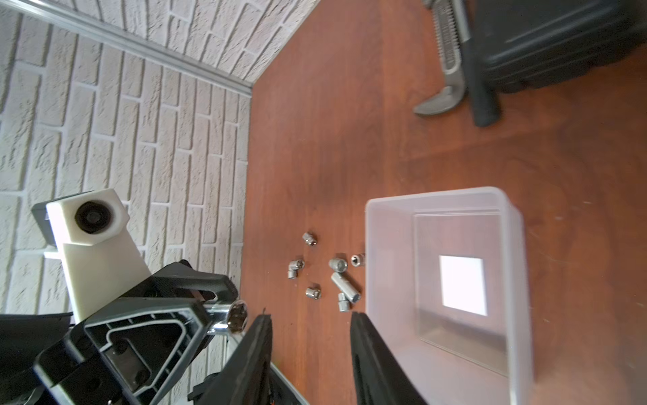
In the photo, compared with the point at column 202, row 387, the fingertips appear higher.
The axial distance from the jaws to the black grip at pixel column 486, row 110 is 5.9 in.
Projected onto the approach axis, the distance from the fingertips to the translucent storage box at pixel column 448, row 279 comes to 4.0 in.
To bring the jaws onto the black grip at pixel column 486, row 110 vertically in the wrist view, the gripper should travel 2.5 in up.
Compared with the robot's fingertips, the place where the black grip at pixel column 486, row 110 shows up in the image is higher.
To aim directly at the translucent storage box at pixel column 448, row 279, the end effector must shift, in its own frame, down.
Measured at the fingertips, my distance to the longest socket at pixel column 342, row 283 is 9.5 in.
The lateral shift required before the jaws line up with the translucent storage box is 5.1 in right.
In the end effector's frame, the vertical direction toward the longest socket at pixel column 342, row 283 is down.
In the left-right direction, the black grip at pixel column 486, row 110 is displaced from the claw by 6.0 in right.
